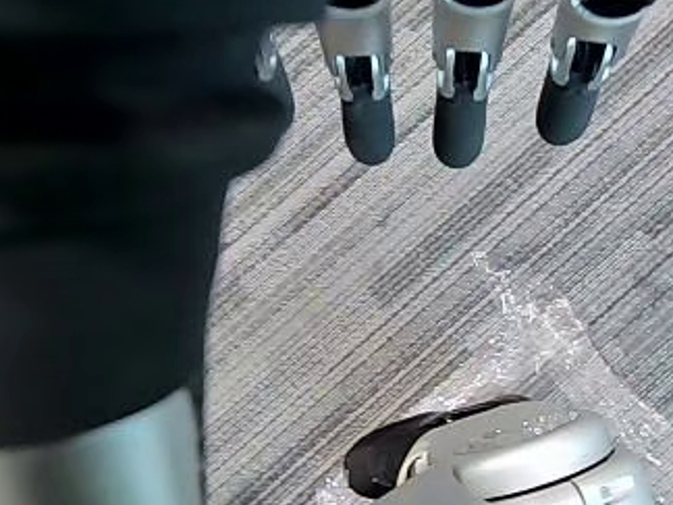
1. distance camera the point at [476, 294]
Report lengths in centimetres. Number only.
66.0
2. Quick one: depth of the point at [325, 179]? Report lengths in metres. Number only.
0.743
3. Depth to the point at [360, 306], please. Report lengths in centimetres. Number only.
69.1
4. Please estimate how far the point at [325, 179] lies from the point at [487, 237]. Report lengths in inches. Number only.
7.9
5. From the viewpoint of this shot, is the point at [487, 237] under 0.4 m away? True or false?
False
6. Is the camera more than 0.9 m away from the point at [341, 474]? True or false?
False
